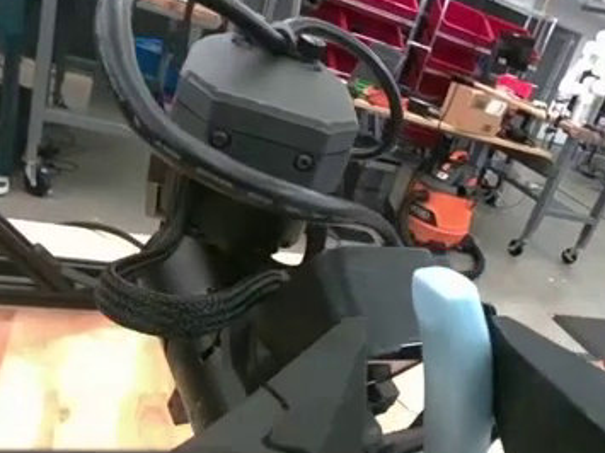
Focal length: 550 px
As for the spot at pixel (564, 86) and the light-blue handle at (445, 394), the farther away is the spot at pixel (564, 86).
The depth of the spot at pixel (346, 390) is 76 millimetres.
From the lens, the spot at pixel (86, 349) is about 550 millimetres away.
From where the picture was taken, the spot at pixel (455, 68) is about 4400 millimetres away.
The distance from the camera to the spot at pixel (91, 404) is 493 millimetres.
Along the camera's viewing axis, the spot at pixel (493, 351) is 96 millimetres out.
